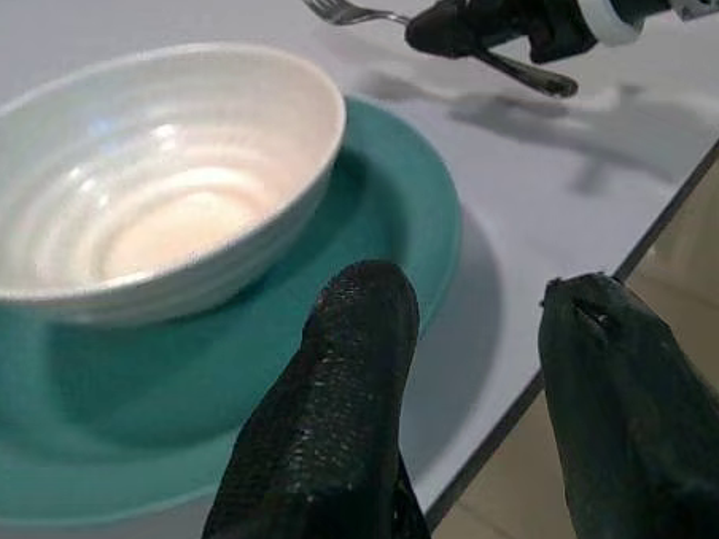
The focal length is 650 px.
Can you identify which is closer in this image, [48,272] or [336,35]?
[48,272]

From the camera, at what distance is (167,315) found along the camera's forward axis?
8.88 inches

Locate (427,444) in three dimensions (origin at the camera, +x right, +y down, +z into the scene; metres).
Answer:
(0.023, 0.059, 0.220)

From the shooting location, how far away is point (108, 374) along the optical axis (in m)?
0.250

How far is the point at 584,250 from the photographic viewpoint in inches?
10.61

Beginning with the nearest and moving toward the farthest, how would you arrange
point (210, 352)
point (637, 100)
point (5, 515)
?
point (5, 515)
point (210, 352)
point (637, 100)

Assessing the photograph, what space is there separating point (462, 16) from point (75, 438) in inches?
9.58

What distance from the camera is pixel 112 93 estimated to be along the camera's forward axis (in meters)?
0.286

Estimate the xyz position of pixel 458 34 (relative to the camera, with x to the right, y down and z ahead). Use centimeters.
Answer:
(4.9, -11.6, 31.4)

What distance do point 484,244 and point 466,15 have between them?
115 millimetres

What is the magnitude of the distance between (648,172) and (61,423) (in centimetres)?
26.7

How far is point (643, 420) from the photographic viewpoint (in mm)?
62

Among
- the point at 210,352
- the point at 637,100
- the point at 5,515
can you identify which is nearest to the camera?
the point at 5,515

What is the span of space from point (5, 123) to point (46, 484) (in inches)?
5.63

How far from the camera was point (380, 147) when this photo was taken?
29.2cm

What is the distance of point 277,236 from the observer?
0.732 ft

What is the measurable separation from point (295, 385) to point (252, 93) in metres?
0.233

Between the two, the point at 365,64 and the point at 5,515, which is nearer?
the point at 5,515

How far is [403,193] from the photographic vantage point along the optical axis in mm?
273

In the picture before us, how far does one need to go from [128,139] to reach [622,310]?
0.258 metres

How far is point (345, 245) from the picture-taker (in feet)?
0.899

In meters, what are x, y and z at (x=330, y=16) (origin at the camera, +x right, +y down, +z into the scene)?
(-0.017, -0.149, 0.380)
